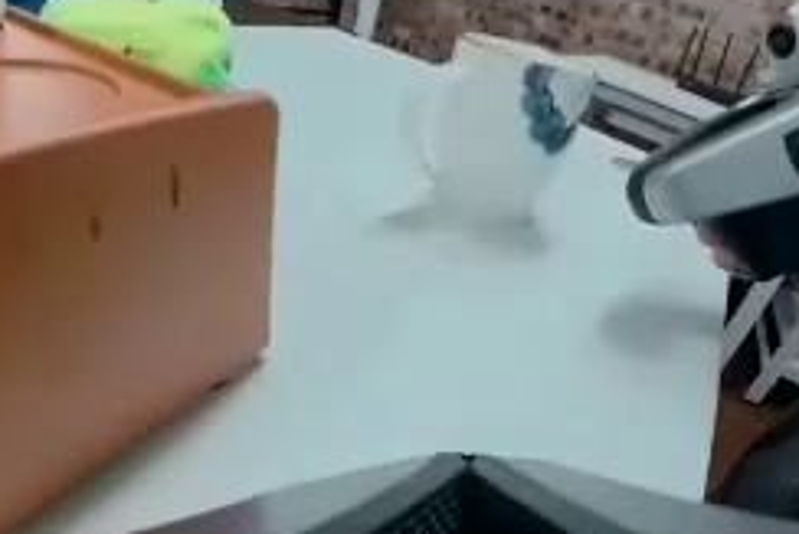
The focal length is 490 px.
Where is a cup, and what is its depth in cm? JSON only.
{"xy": [496, 126], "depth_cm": 24.0}
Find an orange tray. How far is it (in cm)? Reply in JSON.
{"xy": [14, 267], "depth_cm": 6.6}
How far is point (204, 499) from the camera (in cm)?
10.2
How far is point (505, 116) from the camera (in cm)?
23.7
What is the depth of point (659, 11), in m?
1.851
